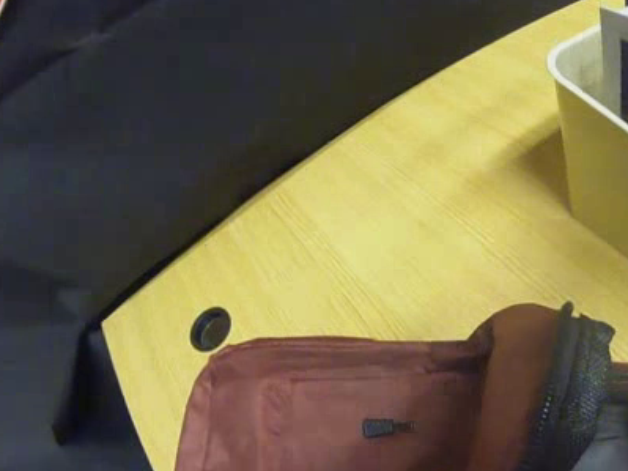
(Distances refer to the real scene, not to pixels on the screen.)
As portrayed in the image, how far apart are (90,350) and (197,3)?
515mm

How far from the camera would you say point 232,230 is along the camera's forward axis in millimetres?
660

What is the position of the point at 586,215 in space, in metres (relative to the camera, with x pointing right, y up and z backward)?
(0.255, 0.027, -0.426)

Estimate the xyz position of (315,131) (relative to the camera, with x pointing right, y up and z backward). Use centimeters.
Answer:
(-0.3, 14.8, -62.7)

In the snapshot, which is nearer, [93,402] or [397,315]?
[397,315]

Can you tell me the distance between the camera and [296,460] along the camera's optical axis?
33.8cm

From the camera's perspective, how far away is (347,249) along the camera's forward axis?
554 mm

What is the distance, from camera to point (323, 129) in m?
0.63

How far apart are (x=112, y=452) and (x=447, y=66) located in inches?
29.32

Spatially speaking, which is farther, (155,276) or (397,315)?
(155,276)

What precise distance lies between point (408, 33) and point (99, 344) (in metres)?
0.61

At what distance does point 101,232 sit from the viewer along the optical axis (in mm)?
552

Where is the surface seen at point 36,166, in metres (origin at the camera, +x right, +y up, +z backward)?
(-0.282, 0.083, -0.445)

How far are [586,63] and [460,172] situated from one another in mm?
226

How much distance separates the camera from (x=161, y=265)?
678 millimetres

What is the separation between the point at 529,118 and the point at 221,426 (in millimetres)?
512

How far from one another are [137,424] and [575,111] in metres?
0.58

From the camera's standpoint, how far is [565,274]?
1.376ft

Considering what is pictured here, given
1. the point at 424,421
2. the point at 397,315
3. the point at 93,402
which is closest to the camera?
the point at 424,421

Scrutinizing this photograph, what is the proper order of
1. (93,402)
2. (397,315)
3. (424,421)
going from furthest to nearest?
(93,402) → (397,315) → (424,421)

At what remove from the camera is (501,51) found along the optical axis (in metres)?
0.67

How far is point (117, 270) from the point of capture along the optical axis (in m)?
0.61

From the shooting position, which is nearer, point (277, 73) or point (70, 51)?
point (70, 51)
